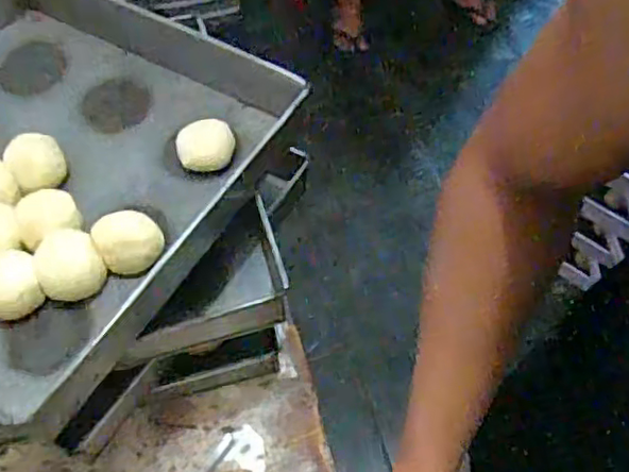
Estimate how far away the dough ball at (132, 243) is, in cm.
61.5
